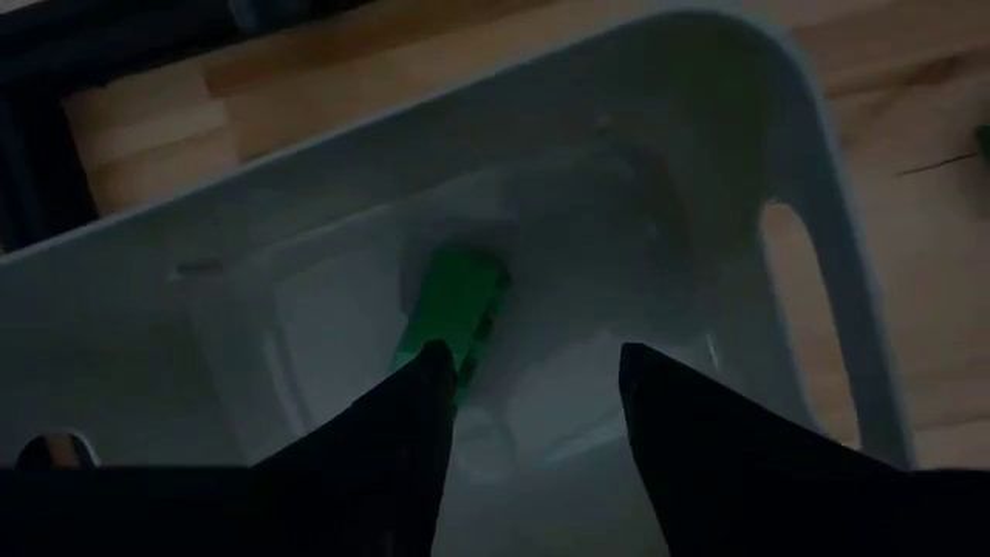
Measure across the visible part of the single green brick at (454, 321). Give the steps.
Real span ~ 2.3 cm
Edges: (415, 305), (488, 335)
Apparent span = sqrt((488 - 415)**2 + (335 - 305)**2) = 79 px
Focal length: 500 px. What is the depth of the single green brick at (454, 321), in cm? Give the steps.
Distance from the camera = focal length * real span / apparent span = 500 * 2.3 / 79 = 14.6 cm
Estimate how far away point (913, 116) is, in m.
0.154
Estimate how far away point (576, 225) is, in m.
0.166
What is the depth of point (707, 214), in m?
0.149
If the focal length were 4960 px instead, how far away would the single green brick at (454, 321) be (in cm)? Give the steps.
Distance from the camera = focal length * real span / apparent span = 4960 * 2.3 / 79 = 144.4 cm
